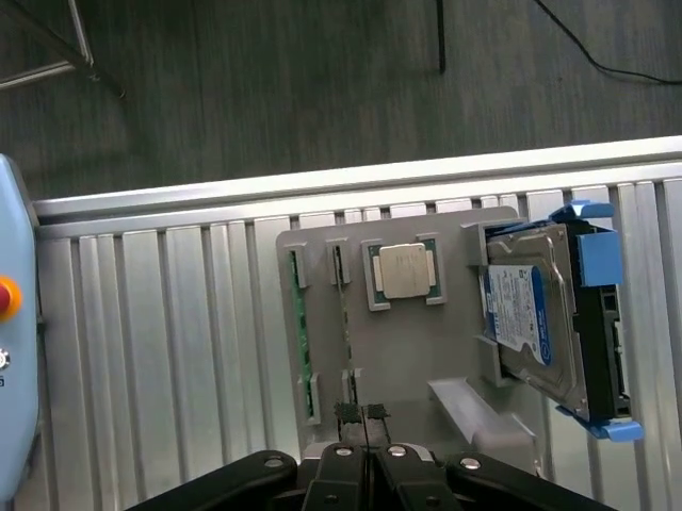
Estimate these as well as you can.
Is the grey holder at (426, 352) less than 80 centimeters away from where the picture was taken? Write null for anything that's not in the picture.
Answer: yep
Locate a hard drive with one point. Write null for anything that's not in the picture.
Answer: (533, 320)
